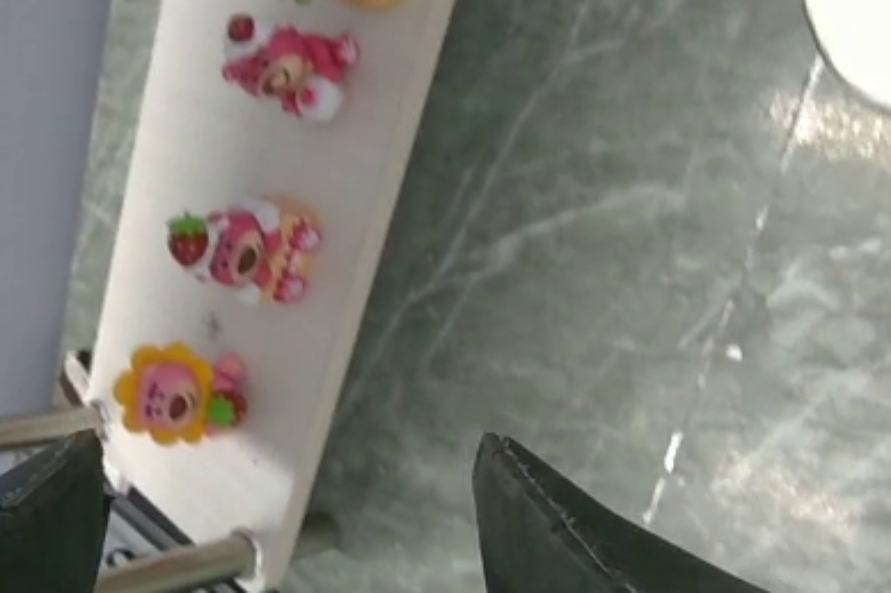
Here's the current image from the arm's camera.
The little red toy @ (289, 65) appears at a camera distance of 40.5 cm.
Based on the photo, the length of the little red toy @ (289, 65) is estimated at 5.5 cm.
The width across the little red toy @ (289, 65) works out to 3.3 cm.
